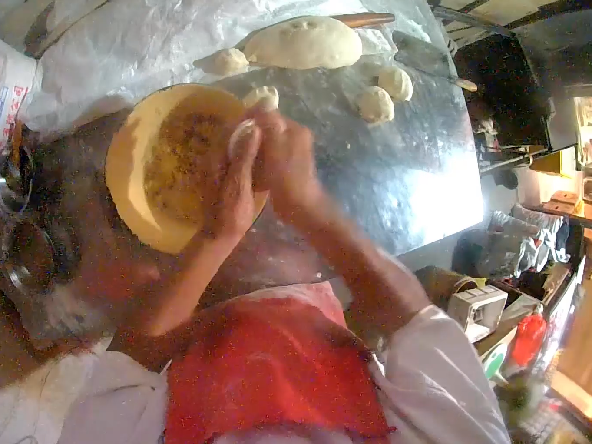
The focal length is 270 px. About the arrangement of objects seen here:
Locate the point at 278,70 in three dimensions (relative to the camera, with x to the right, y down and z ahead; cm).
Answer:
(-3.1, -30.9, 48.3)

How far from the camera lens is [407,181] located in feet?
1.900

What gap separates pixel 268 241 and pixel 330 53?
1.280 ft

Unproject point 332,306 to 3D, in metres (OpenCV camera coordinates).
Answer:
(0.076, 0.169, 0.513)

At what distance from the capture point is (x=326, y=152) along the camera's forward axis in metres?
0.537

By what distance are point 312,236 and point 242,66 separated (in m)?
0.365

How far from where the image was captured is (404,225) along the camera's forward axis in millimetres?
586

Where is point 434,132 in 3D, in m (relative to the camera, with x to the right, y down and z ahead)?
(0.346, -0.221, 0.571)

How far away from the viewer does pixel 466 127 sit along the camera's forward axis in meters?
0.594

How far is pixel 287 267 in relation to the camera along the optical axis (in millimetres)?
531

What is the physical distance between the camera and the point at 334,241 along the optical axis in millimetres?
284

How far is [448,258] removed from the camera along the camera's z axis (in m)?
1.421

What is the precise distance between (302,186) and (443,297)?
1187 millimetres

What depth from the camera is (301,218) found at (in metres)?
0.278

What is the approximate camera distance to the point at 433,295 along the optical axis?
1.144 metres
